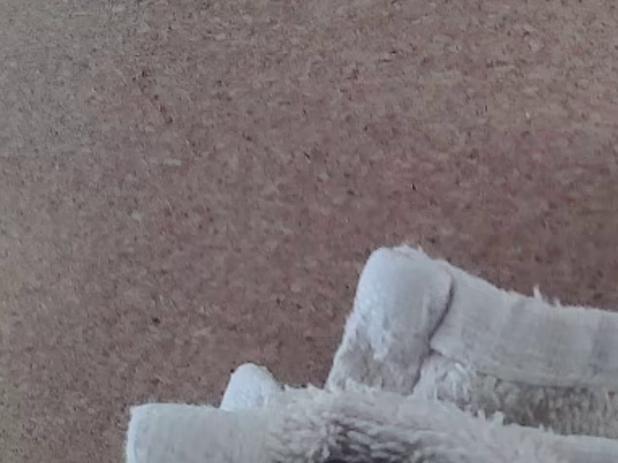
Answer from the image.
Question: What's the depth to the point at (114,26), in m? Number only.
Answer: 0.167

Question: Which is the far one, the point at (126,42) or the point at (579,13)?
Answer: point at (126,42)

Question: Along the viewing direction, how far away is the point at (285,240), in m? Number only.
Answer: 0.144

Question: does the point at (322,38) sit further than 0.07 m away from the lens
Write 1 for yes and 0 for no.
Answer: 1

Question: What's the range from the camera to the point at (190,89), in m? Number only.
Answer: 0.157

